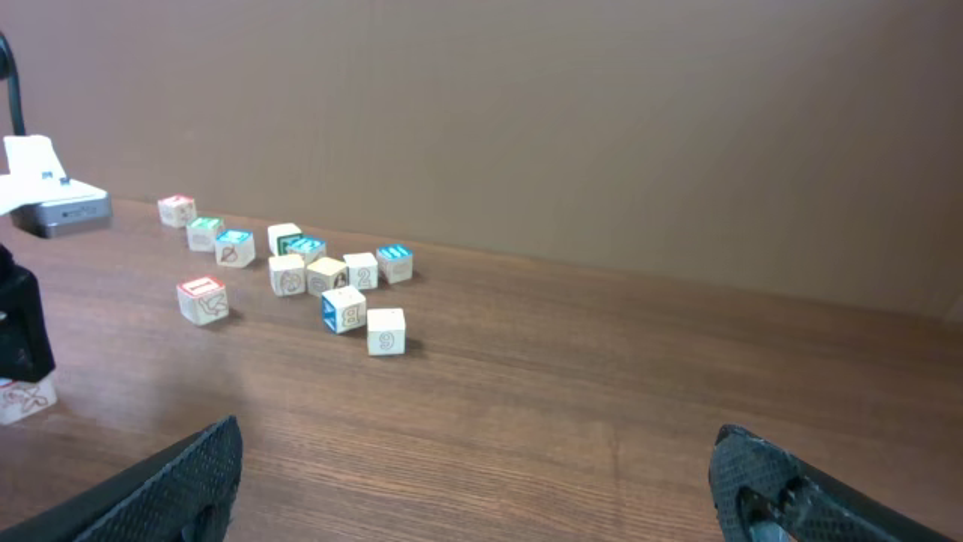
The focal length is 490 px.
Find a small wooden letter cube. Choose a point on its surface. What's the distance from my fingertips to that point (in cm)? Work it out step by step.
Where the fingertips would meet: pixel (475, 449), depth ≈ 9.5 cm
Small wooden letter cube: pixel (385, 318), depth ≈ 41.7 cm
Forward = object depth - fingertip depth = 41.7 - 9.5 = 32.2 cm
Right of the fingertips ≈ -7.7 cm
Down from the fingertips ≈ 0.6 cm
Distance = √(forward² + right² + down²) = √(32.2² + (-7.7)² + 0.6²) = 33.1 cm
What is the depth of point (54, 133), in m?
0.648
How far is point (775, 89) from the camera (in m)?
0.521
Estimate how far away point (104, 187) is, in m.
0.678
